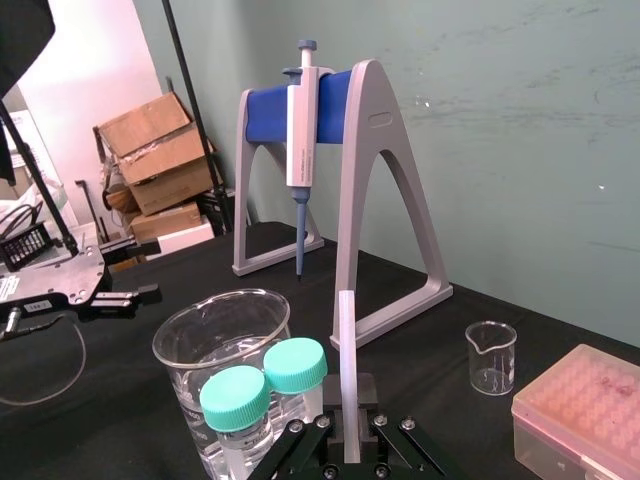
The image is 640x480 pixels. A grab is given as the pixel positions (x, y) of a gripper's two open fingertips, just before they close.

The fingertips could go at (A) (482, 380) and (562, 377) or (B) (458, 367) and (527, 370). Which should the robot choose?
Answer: B

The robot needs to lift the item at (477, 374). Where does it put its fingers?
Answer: [[453, 359], [530, 366]]

